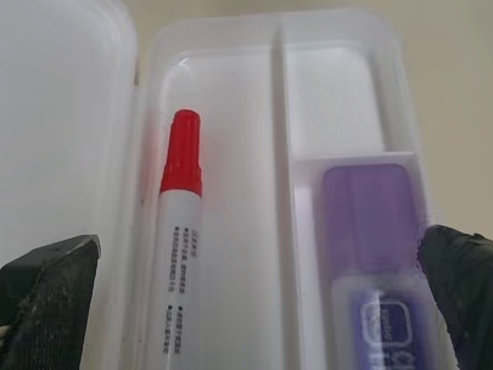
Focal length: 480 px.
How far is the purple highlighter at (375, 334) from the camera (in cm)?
12.0
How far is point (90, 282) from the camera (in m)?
0.098
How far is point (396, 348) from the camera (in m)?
0.120
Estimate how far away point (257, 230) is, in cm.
15.7
